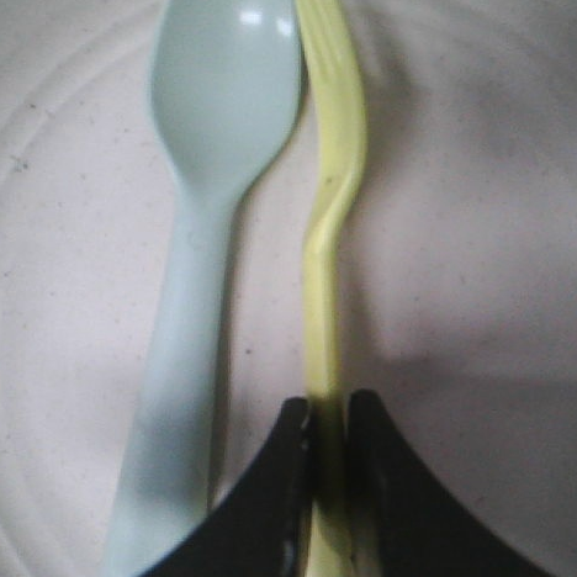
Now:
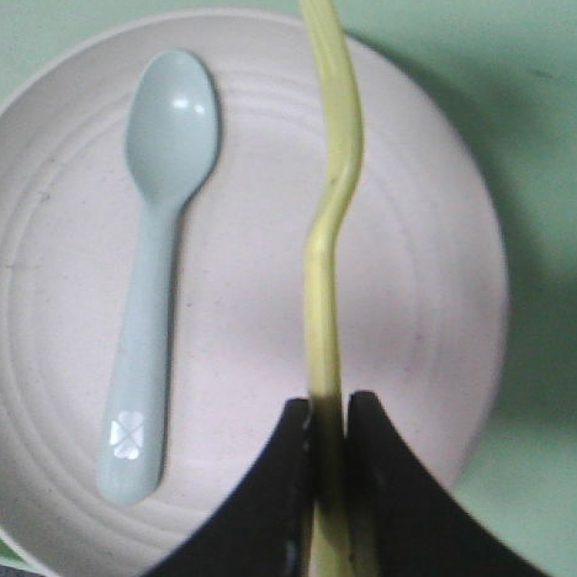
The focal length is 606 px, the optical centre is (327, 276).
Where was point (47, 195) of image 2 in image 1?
[24, 162]
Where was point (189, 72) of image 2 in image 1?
out of view
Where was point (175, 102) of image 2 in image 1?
[238, 23]
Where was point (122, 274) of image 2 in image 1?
[140, 293]
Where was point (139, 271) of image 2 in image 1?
[169, 295]
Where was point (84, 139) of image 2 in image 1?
[84, 76]
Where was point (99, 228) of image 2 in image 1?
[105, 219]
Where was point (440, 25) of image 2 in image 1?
out of view
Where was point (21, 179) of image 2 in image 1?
out of view
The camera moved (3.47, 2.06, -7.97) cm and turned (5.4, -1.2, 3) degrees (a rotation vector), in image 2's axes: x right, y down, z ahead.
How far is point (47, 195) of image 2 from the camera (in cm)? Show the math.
In image 1: (24, 162)
Lens distortion: small
With the camera's turn undone = (24, 162) rotated by (-5.4, 1.2, -3) degrees = (39, 236)
Parallax in y = 236 - 195 = 41 px
Pixels from centre = 236 - 276 = -40 px
Depth = (focal length × move down - pixels from centre × move ahead) / parallax = (606 × 2.06 - (-40) × (-7.97)) / 41 = (1248.36 - 318.8) / 41 = 929.56 / 41 = 22.7 cm
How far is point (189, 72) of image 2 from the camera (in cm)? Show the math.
In image 1: out of view, so can't triangulate
Depth ≈ 21.2 cm
